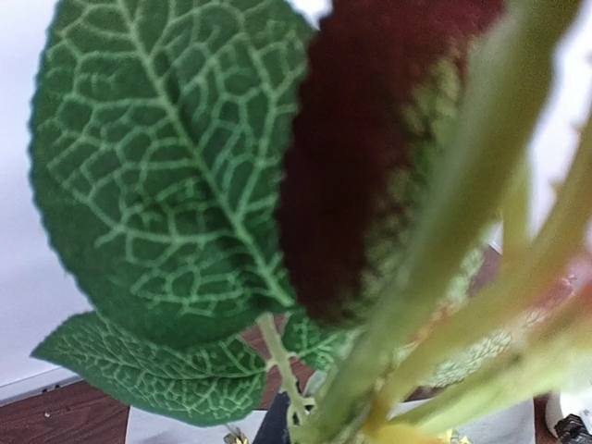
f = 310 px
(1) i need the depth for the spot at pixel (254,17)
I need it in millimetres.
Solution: Roughly 59 millimetres from the viewpoint.
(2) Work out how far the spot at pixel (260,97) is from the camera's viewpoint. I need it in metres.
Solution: The depth is 0.067 metres.
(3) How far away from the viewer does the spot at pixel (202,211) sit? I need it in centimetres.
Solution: It's 7.5 centimetres away.
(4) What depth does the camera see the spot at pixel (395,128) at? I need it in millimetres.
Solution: About 65 millimetres.
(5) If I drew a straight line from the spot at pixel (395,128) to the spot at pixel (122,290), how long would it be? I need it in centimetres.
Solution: It comes to 8.2 centimetres.
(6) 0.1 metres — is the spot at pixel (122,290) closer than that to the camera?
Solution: yep
